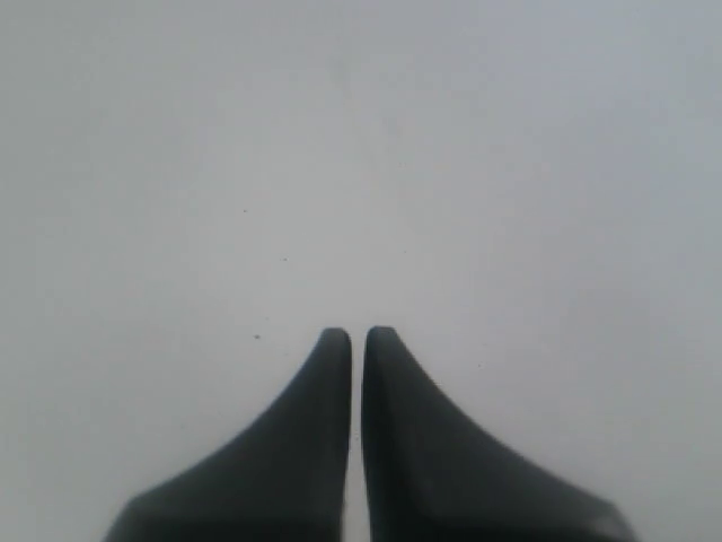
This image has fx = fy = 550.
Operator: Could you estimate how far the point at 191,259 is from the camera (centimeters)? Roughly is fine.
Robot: 68 cm
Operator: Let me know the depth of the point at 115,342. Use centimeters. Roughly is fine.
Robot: 67 cm
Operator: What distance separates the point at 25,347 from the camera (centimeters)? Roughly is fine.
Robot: 66 cm
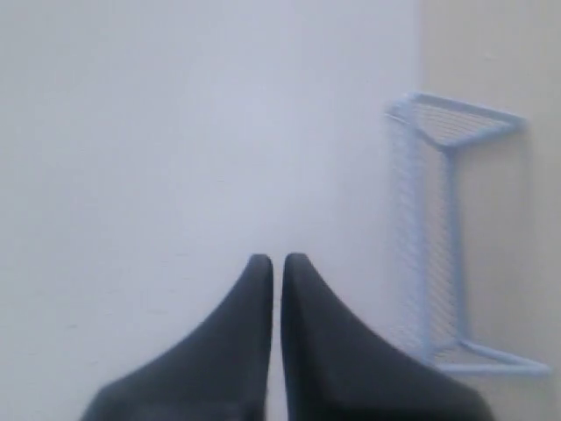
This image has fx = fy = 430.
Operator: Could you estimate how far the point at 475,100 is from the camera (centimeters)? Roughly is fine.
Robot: 44 cm
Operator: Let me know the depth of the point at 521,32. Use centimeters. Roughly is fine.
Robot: 39 cm
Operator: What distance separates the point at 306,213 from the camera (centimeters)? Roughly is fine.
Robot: 43 cm
